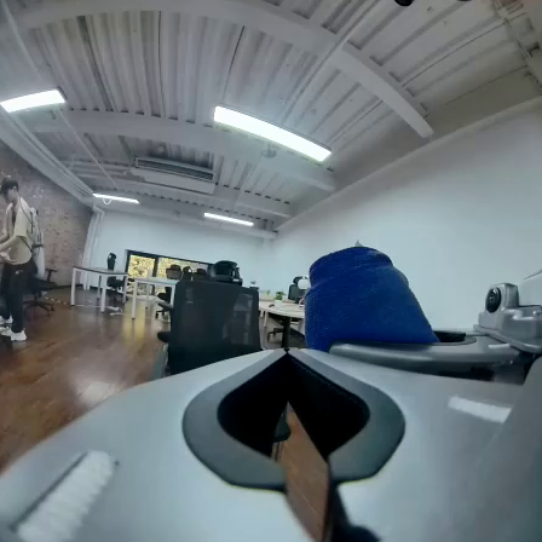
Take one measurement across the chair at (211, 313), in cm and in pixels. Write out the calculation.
Real size ≈ 50.2 cm
Opposite edges: (170, 325), (258, 301)
Size in pixels = √((258 − 170)² + (325 − 301)²) = 91 px
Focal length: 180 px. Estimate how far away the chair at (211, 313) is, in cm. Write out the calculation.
Distance = focal length × real size / size in pixels = 180 × 50.2 / 91 = 99.3 cm
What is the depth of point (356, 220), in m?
2.538
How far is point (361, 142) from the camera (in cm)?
213.5
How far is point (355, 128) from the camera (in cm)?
192.4
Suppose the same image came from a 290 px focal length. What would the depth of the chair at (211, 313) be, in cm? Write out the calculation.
Distance = focal length × real size / size in pixels = 290 × 50.2 / 91 = 160.0 cm
